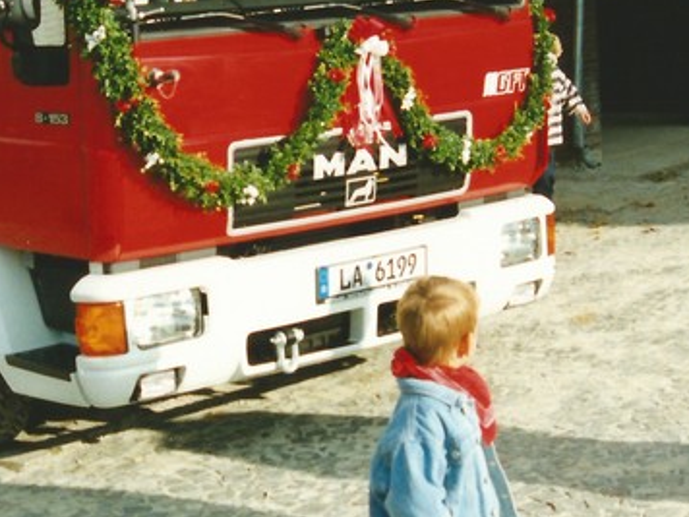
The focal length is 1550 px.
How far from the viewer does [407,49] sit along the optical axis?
20.1ft

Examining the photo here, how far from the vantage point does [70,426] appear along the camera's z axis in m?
6.85

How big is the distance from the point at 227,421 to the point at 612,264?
4.27 metres

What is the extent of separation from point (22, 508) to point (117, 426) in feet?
3.34

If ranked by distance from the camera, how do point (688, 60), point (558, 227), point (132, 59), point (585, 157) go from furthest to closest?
1. point (688, 60)
2. point (585, 157)
3. point (558, 227)
4. point (132, 59)

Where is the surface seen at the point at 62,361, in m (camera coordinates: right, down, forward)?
(-1.04, 0.38, 5.67)

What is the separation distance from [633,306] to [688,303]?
0.31 m

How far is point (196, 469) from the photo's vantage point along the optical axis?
20.4 feet

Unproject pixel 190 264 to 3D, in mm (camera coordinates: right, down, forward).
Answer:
(-561, 22, 5635)

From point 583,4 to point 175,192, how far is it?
1038 centimetres

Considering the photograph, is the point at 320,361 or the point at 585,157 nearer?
the point at 320,361

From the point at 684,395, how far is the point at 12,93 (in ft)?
10.8

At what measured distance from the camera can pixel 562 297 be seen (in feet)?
30.7

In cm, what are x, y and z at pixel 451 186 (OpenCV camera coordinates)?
(45, -30, 654)

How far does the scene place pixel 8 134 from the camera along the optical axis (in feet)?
18.7

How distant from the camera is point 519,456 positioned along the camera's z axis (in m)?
6.22

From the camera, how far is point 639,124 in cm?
1905

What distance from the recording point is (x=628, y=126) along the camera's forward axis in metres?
18.9

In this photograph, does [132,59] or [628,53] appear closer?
[132,59]

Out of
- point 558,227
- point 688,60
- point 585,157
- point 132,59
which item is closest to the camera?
point 132,59

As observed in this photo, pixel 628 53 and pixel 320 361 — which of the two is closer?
pixel 320 361

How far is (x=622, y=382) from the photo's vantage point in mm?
7327

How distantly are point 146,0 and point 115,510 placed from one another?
1.89 m
